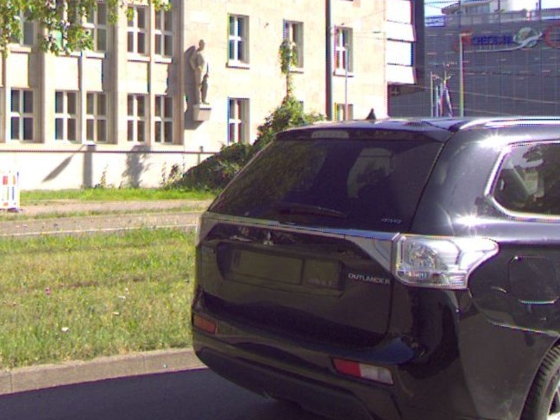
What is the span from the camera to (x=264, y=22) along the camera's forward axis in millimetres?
38517

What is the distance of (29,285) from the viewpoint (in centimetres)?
799

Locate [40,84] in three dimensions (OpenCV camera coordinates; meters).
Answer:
(-8.83, -4.48, 30.81)

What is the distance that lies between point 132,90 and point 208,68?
3730mm

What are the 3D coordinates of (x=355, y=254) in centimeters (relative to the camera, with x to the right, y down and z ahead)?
(27, 16, 336)

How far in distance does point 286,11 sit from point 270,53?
2125 mm

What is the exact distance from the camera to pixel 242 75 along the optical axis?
124 ft

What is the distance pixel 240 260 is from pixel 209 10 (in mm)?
33887

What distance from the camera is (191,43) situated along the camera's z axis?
35402mm

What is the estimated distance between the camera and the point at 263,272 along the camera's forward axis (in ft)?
11.4

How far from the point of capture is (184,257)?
11.8 ft

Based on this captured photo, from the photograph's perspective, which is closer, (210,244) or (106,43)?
(210,244)

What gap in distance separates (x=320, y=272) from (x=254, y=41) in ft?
117

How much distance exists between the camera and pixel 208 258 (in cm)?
358

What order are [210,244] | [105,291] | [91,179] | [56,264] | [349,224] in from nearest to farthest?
1. [349,224]
2. [210,244]
3. [105,291]
4. [56,264]
5. [91,179]

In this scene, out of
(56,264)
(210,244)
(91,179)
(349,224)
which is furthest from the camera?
(91,179)

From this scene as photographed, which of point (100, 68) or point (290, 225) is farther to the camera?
point (100, 68)

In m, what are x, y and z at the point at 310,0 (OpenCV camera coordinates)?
(1.37, -9.35, 40.43)

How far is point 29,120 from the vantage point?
3107 centimetres

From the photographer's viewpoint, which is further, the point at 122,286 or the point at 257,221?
the point at 122,286

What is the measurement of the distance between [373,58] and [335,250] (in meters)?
41.0

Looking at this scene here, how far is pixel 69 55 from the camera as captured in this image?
31993 millimetres

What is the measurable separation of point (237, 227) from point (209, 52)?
33728mm
